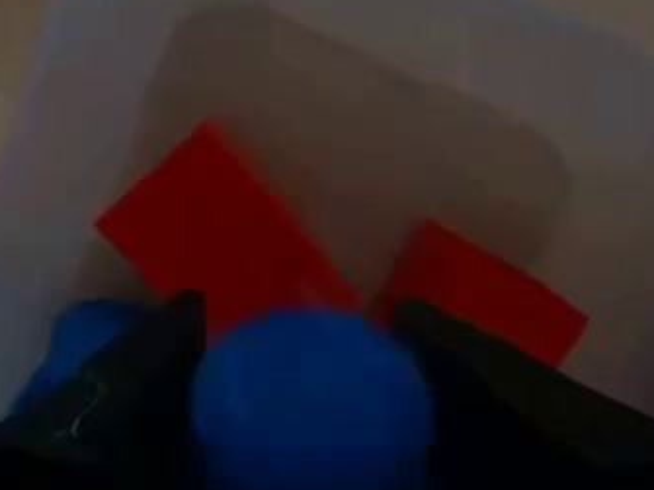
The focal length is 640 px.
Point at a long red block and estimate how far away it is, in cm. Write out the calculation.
Position in the image: (448, 274)
Endpoints: (394, 266), (567, 352)
Apparent size = √((567 − 394)² + (352 − 266)²) = 193 px
Actual size ≈ 4.3 cm
Distance = focal length × actual size ÷ apparent size = 640 × 4.3 ÷ 193 = 14.3 cm
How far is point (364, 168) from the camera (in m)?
0.160
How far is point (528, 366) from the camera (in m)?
0.077
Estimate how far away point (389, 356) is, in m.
0.080
